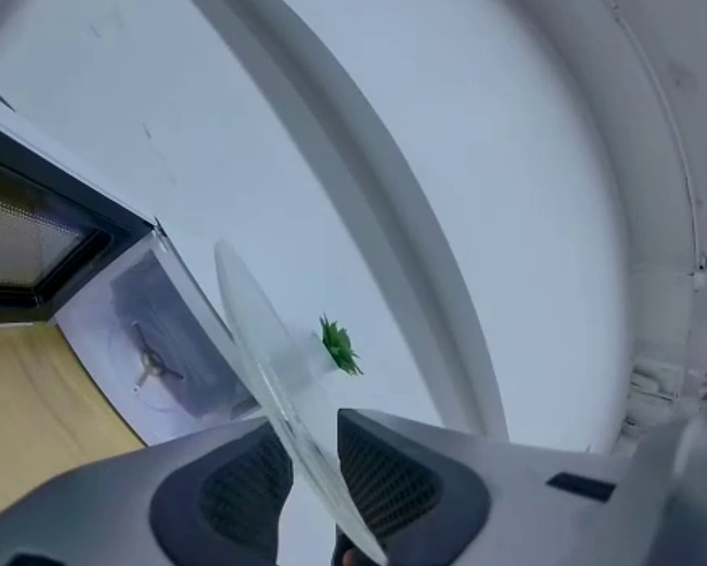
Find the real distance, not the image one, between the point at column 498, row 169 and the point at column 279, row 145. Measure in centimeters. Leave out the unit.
62.6

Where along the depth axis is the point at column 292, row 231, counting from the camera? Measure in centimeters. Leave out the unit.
62.7

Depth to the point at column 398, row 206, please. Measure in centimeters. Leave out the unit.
72.0

